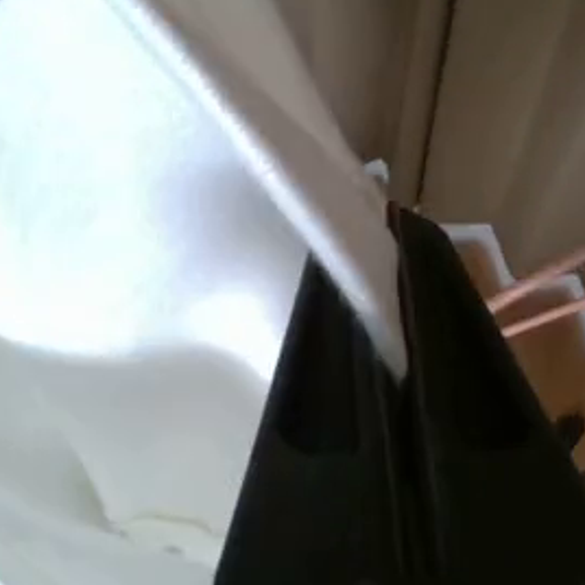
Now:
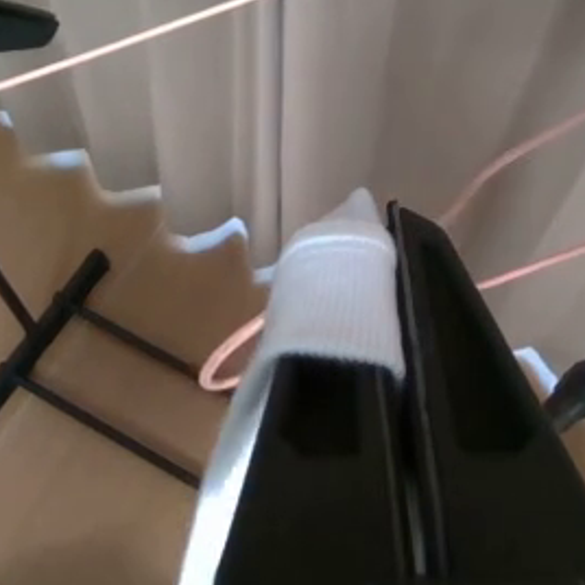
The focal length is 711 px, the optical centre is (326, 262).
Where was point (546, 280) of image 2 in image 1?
out of view
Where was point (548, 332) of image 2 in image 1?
out of view
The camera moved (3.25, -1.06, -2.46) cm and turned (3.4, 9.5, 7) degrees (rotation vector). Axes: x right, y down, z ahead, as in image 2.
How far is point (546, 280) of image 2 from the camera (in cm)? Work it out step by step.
Same point in image 1: out of view, so can't triangulate
Depth by eye ≈ 106.5 cm
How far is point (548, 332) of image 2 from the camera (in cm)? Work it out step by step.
Same point in image 1: out of view, so can't triangulate
Depth by eye ≈ 124.6 cm
